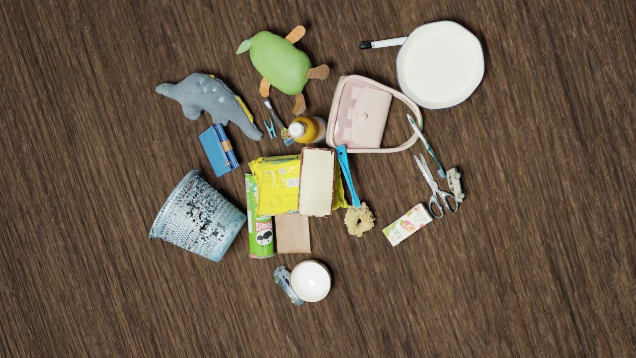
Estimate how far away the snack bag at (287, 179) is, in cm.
119.2
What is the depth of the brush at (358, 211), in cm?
116.2
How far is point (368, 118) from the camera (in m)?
1.10
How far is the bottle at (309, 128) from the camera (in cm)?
113.4
